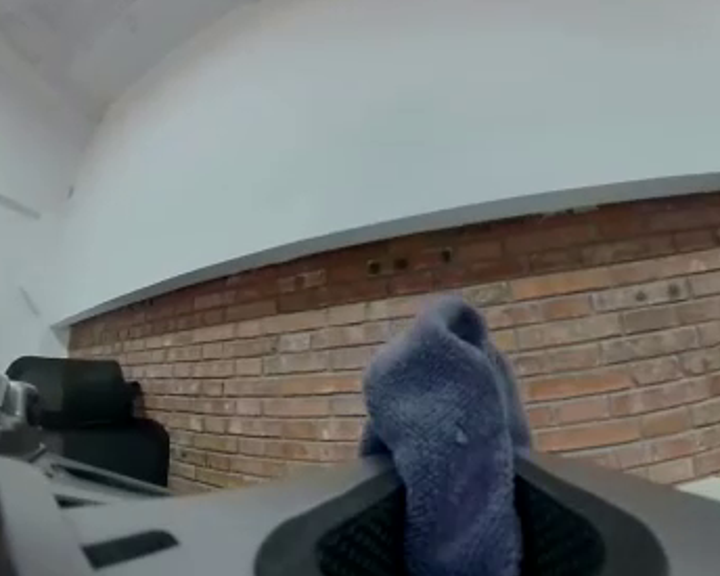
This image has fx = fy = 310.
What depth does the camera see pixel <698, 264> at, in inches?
Pixel <698, 264> is at a depth of 17.8 in.

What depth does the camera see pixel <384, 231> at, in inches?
Pixel <384, 231> is at a depth of 29.9 in.

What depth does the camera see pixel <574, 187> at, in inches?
Pixel <574, 187> is at a depth of 20.7 in.

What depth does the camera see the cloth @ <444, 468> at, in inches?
The cloth @ <444, 468> is at a depth of 2.8 in.

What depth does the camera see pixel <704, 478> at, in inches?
Pixel <704, 478> is at a depth of 13.7 in.

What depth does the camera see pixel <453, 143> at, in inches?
Pixel <453, 143> is at a depth of 26.8 in.

